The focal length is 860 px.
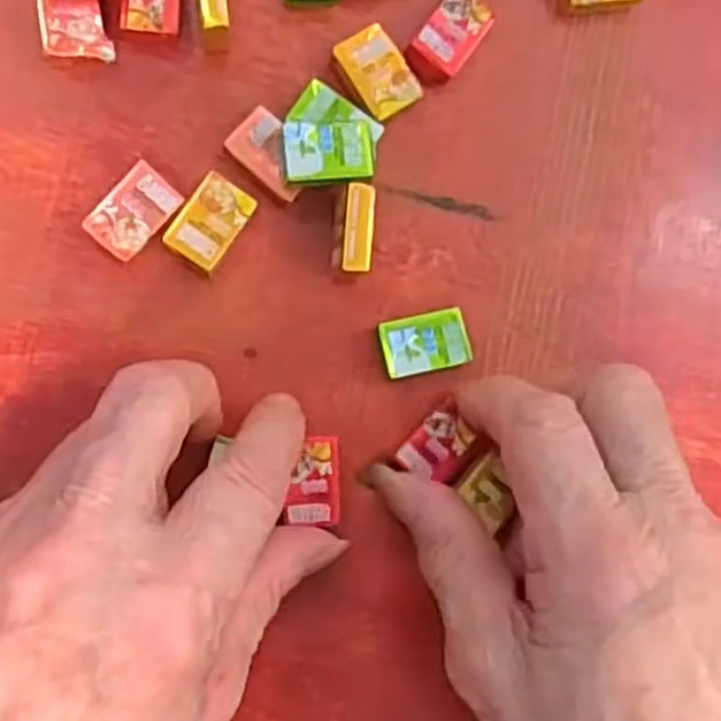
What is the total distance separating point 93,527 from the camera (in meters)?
0.17

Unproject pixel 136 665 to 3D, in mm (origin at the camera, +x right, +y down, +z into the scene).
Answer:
(-44, 60, 167)

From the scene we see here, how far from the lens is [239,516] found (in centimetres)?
19.1

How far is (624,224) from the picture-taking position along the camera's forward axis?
0.905 ft

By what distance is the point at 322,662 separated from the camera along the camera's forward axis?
0.25m

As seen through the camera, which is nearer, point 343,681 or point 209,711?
point 209,711

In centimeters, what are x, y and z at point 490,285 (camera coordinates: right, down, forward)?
(3.9, -2.3, 26.5)

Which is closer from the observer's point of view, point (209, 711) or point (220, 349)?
point (209, 711)

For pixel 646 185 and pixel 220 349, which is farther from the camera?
pixel 646 185

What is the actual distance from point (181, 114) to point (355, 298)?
7.4cm

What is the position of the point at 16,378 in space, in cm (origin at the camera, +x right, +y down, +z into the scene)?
(-9.5, 0.5, 23.2)

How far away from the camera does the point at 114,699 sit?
0.548 feet

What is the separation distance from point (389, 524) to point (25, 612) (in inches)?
4.54

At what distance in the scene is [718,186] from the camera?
0.926 feet

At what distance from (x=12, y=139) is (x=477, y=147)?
0.451ft

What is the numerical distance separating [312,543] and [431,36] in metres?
0.15

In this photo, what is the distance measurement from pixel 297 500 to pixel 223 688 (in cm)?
5.6

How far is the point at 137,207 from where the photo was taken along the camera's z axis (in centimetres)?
23.5

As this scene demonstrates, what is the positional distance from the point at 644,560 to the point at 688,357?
0.355 feet

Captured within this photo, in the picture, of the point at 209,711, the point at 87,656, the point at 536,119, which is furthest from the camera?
the point at 536,119

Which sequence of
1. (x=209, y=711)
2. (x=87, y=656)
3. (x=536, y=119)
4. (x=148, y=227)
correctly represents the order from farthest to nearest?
(x=536, y=119) → (x=148, y=227) → (x=209, y=711) → (x=87, y=656)

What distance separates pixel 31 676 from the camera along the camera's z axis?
0.17 meters

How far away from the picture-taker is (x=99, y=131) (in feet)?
0.79
